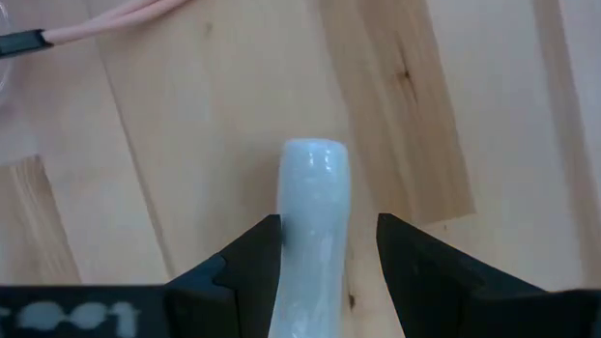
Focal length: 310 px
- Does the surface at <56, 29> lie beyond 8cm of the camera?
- yes
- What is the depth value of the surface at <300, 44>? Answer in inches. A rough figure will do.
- The camera is 5in from the surface at <300, 44>.
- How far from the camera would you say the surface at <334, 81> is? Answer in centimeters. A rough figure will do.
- About 12cm from the camera.
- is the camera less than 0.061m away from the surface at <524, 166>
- no
